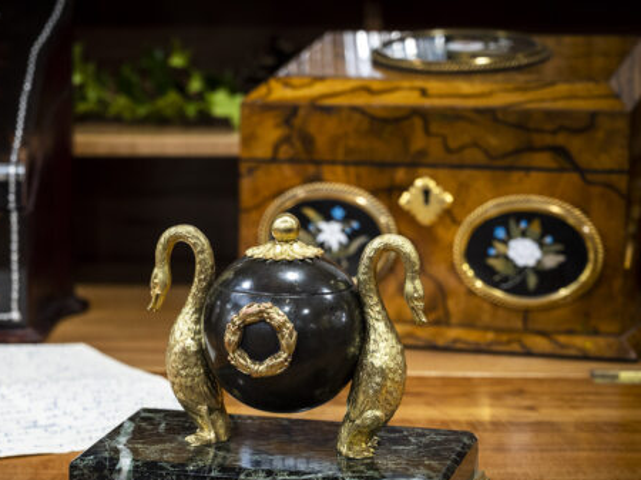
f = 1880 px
3D distance between the gilt wreath ornament at pixel 281,335 and the regency inkwell at pixel 282,368: 1.6 cm.
camera-to-gilt wreath ornament distance: 85.8 cm.
width of the gilt wreath ornament in scene: 3.3 cm.
the gilt swan figure at pixel 378,351 actual length: 10.4 cm.
camera-to-regency inkwell distance: 86.3 cm.
